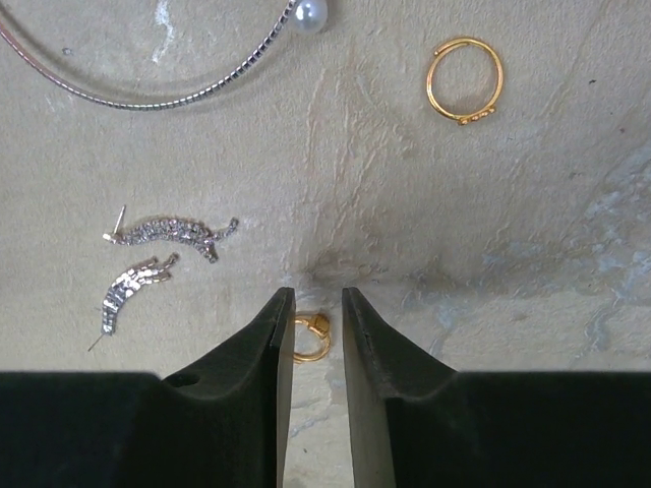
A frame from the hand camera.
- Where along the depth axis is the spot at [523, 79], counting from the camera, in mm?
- 127 mm
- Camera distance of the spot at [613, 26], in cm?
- 12.0 cm
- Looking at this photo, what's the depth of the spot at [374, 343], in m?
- 0.095 m
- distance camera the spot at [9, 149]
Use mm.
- 150 mm
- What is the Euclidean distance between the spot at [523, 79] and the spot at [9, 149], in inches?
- 6.6 in
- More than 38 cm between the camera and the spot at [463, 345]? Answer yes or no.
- No
